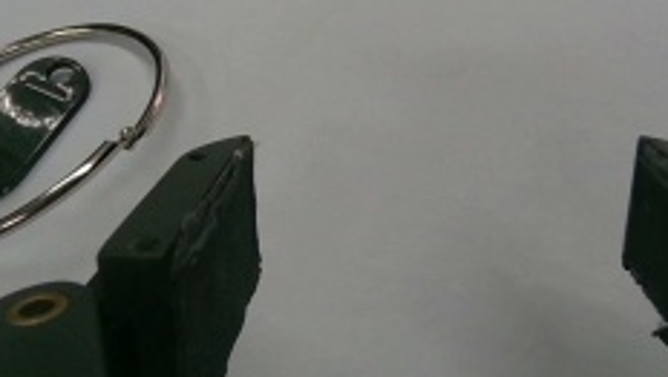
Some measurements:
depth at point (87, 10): 20.8 cm
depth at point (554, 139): 14.9 cm
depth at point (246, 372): 13.7 cm
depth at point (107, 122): 18.1 cm
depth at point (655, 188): 8.6 cm
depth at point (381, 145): 15.8 cm
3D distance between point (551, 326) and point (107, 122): 12.9 cm
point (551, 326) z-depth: 12.8 cm
